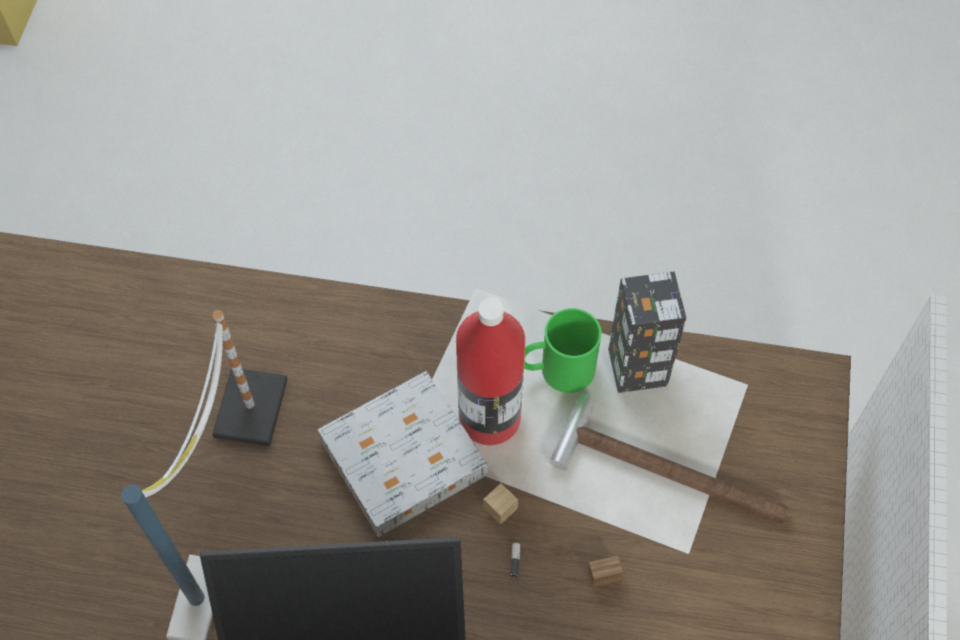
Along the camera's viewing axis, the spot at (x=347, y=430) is 183cm out.
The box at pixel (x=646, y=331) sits 174cm from the camera.
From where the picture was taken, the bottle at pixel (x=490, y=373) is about 167cm away.
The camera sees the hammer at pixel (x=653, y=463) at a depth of 182cm.
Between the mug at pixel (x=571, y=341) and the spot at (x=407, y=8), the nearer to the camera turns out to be the mug at pixel (x=571, y=341).
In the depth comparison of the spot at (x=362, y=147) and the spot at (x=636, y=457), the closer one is the spot at (x=636, y=457).
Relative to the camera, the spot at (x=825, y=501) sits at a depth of 182cm.
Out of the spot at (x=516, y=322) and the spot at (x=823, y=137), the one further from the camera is the spot at (x=823, y=137).
